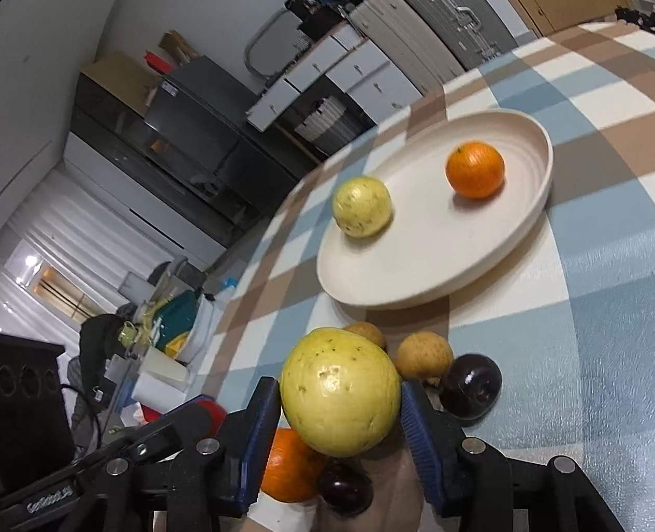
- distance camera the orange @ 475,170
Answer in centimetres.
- 17.6 cm.
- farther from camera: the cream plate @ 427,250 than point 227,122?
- Nope.
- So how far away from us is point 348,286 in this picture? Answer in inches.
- 9.1 in.
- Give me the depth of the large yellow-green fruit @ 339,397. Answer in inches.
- 4.0 in.
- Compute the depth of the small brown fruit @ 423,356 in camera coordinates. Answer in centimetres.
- 12.9 cm.
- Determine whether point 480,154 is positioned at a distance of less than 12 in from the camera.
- Yep.
